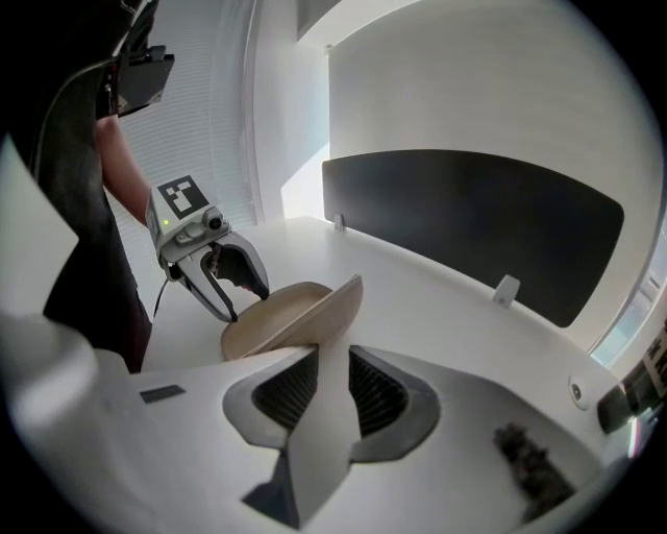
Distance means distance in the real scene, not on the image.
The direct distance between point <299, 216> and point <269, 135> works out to 44.1 cm.
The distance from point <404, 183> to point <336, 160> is 27.4 cm.
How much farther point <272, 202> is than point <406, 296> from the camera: 46.6 cm.
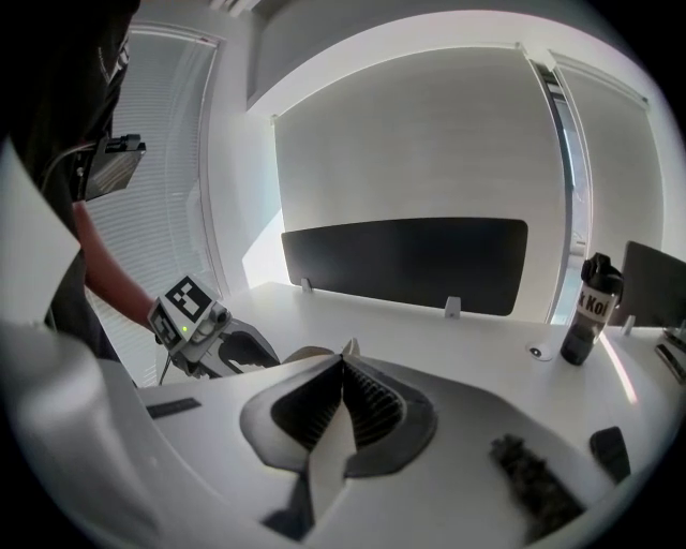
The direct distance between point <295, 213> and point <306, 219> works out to 8.5 cm.
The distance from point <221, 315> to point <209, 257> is 62.3 cm.
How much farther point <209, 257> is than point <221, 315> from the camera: 41.7 cm.
